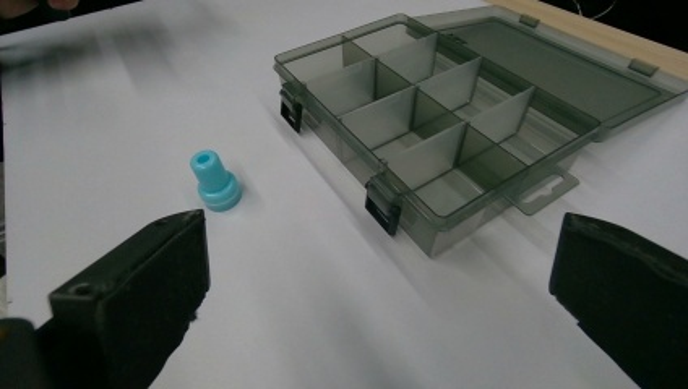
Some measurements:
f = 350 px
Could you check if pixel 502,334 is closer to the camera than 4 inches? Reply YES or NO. NO
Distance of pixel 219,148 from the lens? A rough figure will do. Around 11 inches.
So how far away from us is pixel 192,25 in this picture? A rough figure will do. It's roughly 17 inches from the lens.
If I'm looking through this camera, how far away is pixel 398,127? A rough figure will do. Maybe 10 inches.
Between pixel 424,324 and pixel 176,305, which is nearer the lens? Pixel 176,305 is nearer.
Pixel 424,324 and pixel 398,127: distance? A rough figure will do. approx 6 inches
